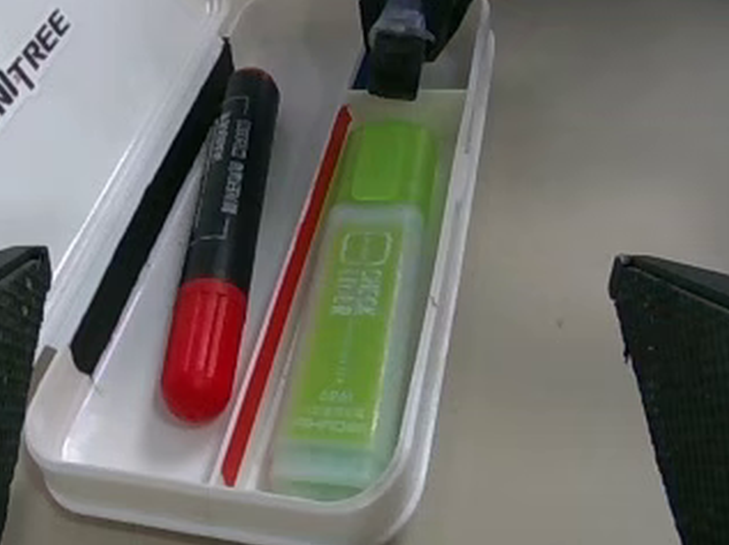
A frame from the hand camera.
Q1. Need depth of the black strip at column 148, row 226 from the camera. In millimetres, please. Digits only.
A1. 252

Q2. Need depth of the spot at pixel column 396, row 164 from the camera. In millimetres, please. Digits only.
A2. 251

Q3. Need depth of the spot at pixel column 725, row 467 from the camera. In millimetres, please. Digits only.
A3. 83

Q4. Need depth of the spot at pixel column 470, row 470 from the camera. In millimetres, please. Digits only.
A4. 197

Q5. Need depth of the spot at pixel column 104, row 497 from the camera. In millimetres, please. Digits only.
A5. 193

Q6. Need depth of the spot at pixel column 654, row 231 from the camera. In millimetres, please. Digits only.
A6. 233

